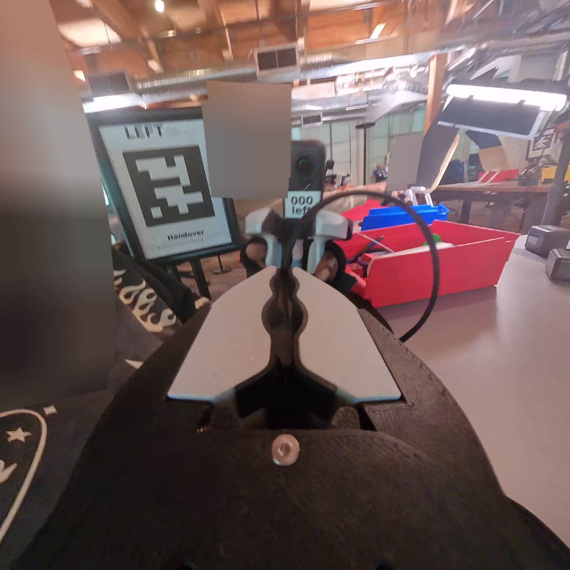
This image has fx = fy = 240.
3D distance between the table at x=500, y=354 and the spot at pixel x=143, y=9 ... 17.2 ft
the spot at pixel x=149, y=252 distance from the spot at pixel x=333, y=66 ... 15.9 ft
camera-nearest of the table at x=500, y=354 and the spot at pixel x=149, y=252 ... the table at x=500, y=354
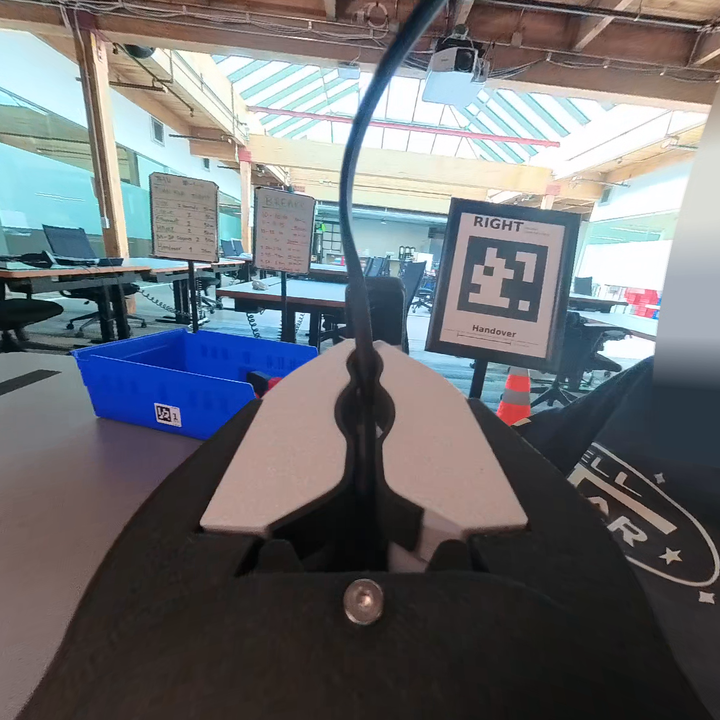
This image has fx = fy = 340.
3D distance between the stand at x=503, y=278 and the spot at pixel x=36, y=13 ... 18.5 ft
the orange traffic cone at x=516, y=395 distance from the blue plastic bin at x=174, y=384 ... 4.5 ft
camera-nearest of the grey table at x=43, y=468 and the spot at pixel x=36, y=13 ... the grey table at x=43, y=468
